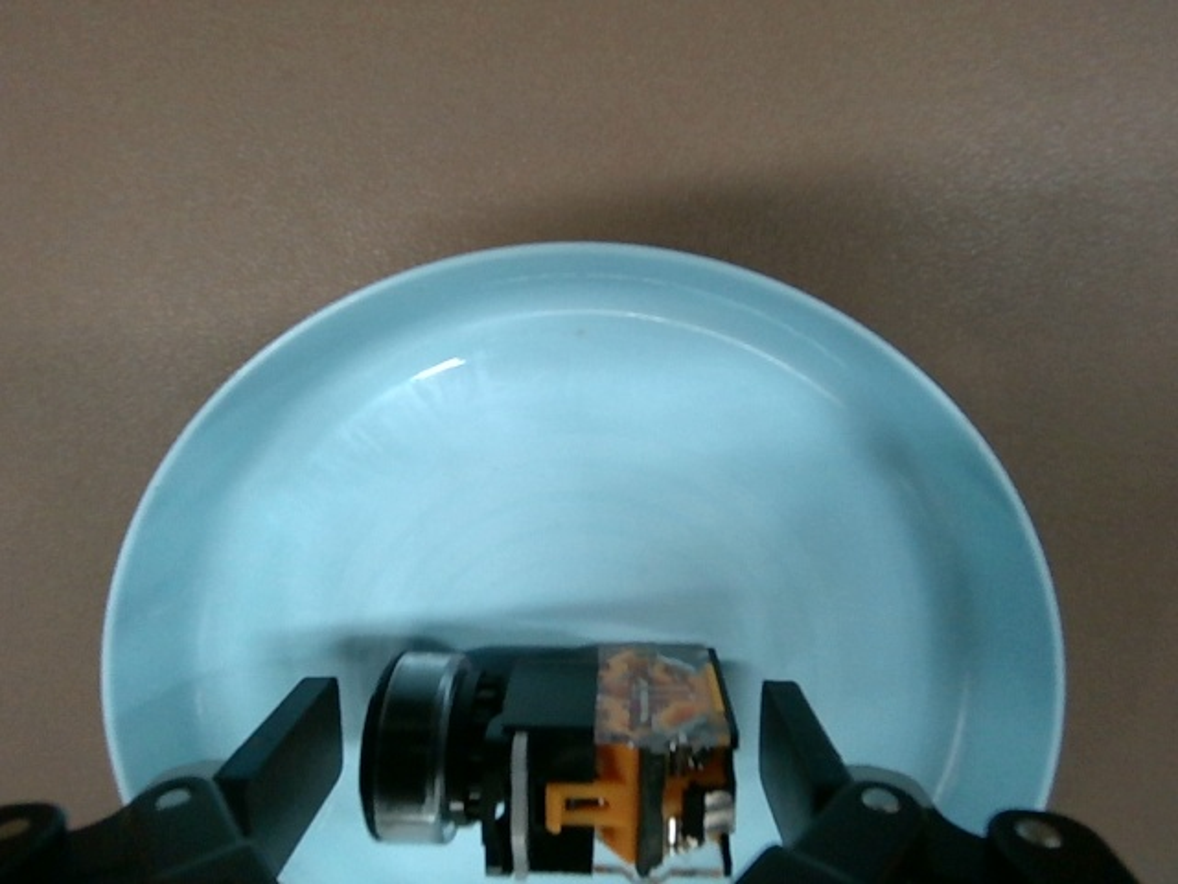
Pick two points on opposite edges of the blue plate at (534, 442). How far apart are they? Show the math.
Actual size: about 17.0 cm
Opposite edges: (113, 588), (1032, 531)
Size in the image = sqrt((1032 - 113)^2 + (588 - 531)^2) = 921 px
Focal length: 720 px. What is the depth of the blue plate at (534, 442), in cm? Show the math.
Depth = focal length * actual size / size in the image = 720 * 17.0 / 921 = 13.3 cm
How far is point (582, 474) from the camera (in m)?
0.141
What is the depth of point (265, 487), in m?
0.139
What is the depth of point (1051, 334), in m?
0.141
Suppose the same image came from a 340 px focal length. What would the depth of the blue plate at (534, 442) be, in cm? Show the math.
Depth = focal length * actual size / size in the image = 340 * 17.0 / 921 = 6.3 cm
